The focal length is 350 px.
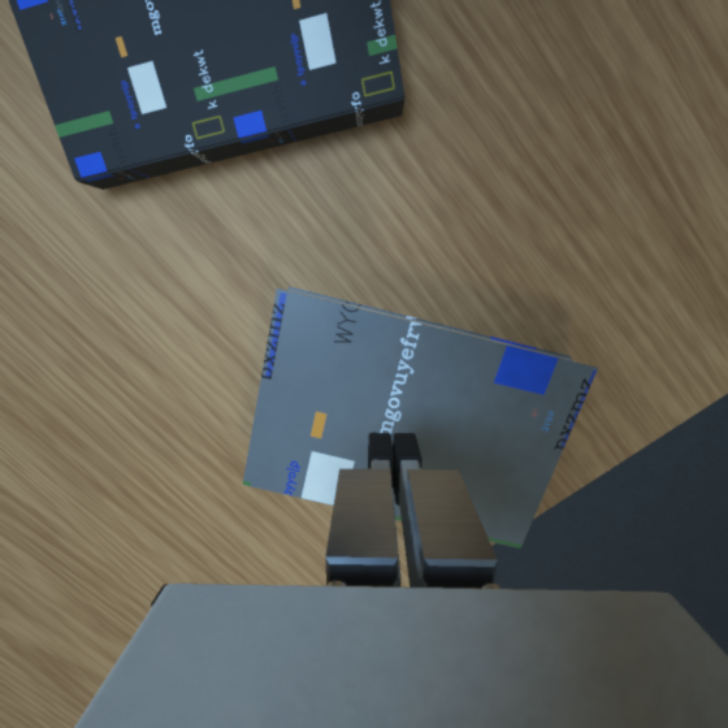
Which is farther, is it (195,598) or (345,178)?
(345,178)

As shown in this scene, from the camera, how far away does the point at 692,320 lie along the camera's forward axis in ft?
0.699

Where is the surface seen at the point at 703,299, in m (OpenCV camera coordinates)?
(0.205, -0.039, 0.210)

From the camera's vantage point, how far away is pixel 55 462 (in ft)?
0.827

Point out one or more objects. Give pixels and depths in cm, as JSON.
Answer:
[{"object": "book", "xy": [419, 390], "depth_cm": 20.0}]

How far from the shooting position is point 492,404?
0.201 metres

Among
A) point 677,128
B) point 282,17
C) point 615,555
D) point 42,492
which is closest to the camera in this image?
point 282,17

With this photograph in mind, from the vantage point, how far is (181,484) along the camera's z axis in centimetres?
25.3

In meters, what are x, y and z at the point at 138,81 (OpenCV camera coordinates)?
(-0.113, -0.141, 0.174)

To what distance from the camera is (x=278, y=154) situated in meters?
0.197

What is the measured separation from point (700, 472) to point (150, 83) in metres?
1.466

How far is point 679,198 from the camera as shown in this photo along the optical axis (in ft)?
0.645

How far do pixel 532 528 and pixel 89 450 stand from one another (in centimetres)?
120.2

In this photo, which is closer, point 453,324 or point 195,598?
point 195,598

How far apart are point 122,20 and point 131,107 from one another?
36 mm

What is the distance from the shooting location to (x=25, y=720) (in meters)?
0.321

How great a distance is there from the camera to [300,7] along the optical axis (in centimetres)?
16.4

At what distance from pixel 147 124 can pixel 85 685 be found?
44.8cm
